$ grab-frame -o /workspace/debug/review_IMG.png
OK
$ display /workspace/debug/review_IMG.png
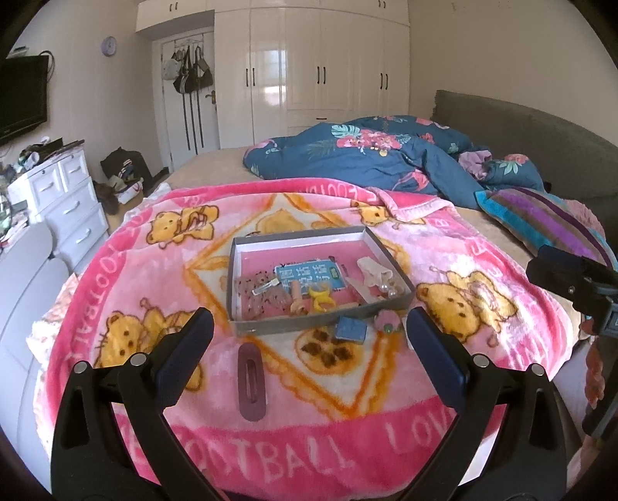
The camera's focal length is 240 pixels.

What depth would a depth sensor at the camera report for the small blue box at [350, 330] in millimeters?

322

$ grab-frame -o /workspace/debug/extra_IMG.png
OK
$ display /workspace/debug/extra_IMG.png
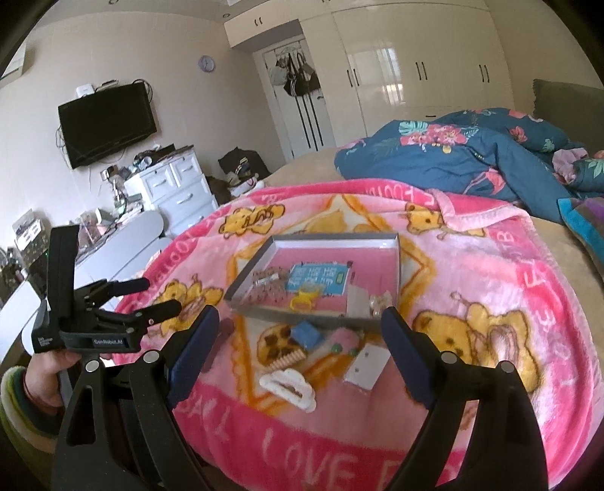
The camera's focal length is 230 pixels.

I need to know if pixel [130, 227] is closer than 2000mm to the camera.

yes

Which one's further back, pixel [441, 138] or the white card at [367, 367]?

pixel [441, 138]

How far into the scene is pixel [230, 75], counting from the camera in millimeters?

2237

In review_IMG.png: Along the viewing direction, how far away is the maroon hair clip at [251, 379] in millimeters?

258

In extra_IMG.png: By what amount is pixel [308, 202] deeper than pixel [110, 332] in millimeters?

619

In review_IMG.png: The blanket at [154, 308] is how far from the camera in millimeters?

356

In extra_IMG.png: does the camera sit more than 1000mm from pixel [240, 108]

yes

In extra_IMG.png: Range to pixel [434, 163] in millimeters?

539

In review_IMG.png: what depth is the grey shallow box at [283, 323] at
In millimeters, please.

331

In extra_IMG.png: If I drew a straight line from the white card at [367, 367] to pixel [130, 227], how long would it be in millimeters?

1372

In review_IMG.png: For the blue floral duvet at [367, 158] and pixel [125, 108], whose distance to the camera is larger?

pixel [125, 108]

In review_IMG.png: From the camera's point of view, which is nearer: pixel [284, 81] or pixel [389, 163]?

pixel [389, 163]

